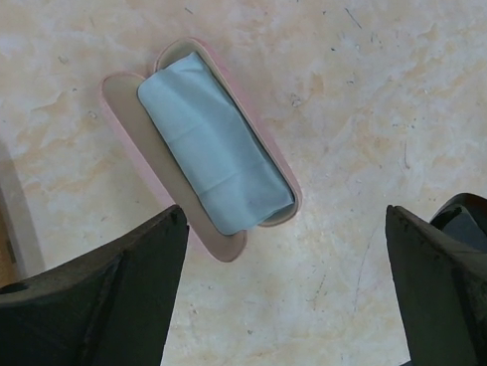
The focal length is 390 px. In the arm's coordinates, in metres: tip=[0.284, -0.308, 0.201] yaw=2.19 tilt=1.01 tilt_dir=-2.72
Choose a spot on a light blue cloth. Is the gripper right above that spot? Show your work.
Light blue cloth: at (241, 188)
Going straight down, the gripper lands at: (225, 213)
Gap right in the picture ≈ 0.012 m
Gap up in the picture ≈ 0.020 m
Picture right, in the arm's axes = (cos(yaw), sin(yaw)) = (cos(2.19), sin(2.19)) = (-0.580, 0.814)
Picture up, in the arm's axes = (-sin(yaw), cos(yaw)) = (-0.814, -0.580)
Move = gap right × picture right + gap up × picture up = 0.012 × (-0.580, 0.814) + 0.020 × (-0.814, -0.580) = (-0.023, -0.002) m
New position = tip + move = (0.284, -0.308) + (-0.023, -0.002) = (0.261, -0.310) m
Distance to move = √((-0.023)² + (-0.002)²) = 0.023 m
Lined up (within 0.02 m)? 0.023 ≥ 0.02, so no
